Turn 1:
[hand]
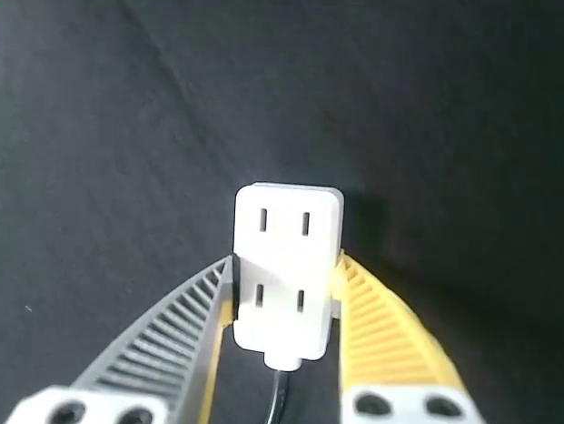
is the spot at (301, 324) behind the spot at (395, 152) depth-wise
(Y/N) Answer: N
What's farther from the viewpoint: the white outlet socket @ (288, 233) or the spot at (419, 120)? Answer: The spot at (419, 120), I'd say.
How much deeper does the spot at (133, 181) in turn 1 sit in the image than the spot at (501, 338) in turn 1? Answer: by 33 mm
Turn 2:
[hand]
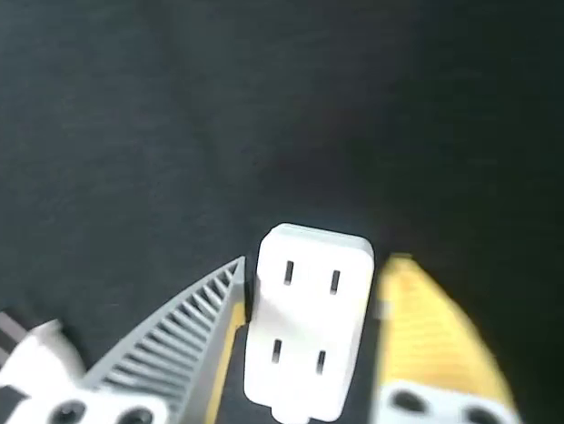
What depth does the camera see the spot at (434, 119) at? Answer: The spot at (434, 119) sits about 134 mm away.
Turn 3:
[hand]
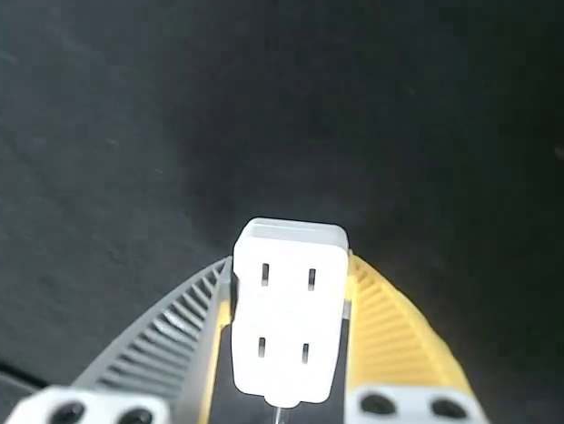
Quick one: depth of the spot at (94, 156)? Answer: 121 mm or so.
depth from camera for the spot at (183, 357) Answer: It's about 89 mm away.
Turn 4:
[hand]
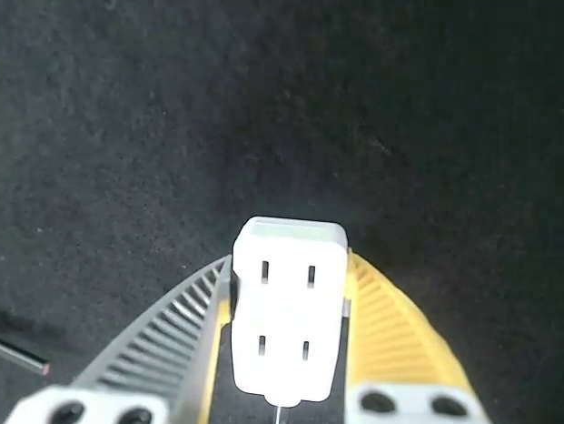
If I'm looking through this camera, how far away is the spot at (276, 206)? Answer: 124 mm, roughly.
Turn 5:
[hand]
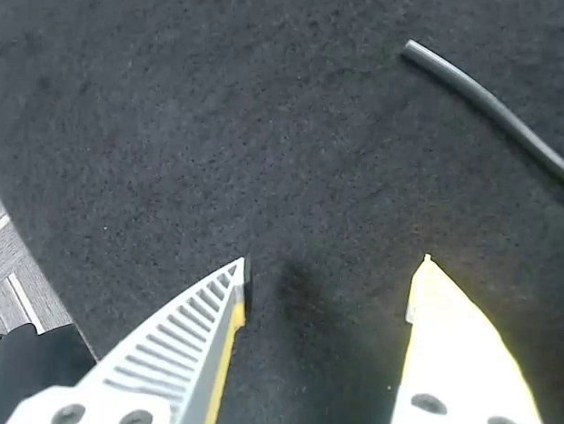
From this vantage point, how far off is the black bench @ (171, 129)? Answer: Looks like 149 mm.
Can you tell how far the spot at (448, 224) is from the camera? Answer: Around 126 mm.
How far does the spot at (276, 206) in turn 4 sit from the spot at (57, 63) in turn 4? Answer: They're about 75 mm apart.
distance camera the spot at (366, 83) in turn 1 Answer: 148 mm or so.
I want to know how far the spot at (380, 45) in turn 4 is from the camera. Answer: Looks like 107 mm.
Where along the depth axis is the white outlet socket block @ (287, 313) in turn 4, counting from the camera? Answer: 112 mm from the camera.
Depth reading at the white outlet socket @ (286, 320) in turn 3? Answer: I'd estimate 116 mm.
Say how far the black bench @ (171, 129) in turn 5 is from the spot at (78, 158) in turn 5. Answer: Around 42 mm.
